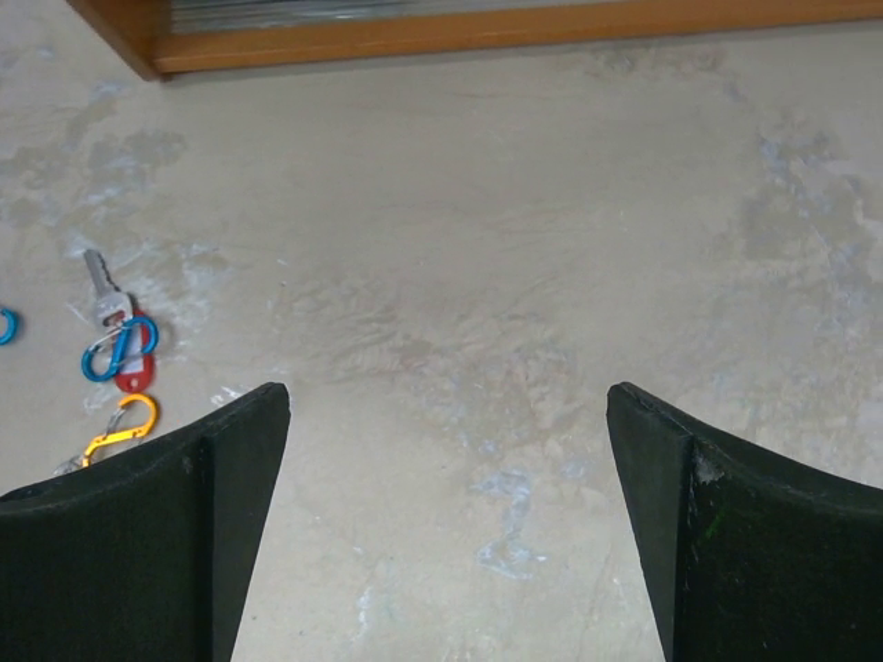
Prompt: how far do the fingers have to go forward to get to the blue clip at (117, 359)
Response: 100 mm

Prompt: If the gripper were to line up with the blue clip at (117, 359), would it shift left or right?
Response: left

